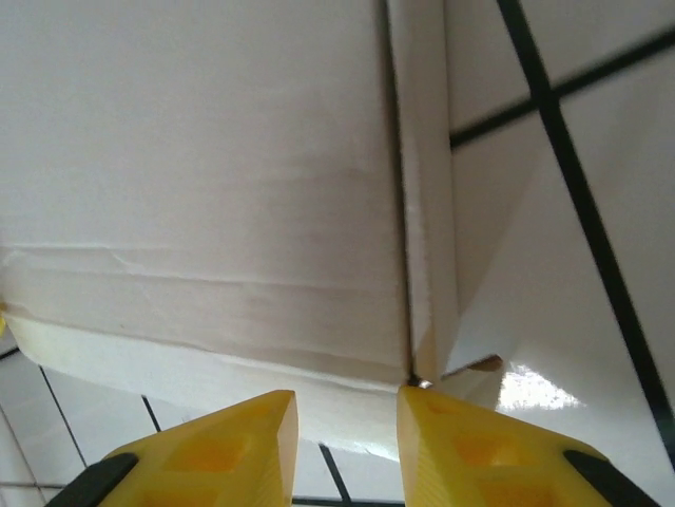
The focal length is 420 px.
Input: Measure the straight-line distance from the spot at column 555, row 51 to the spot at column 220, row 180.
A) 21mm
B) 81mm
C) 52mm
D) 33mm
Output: B
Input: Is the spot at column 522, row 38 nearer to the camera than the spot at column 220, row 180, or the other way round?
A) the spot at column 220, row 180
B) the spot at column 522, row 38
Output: B
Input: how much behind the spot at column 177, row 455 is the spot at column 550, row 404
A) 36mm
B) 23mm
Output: A
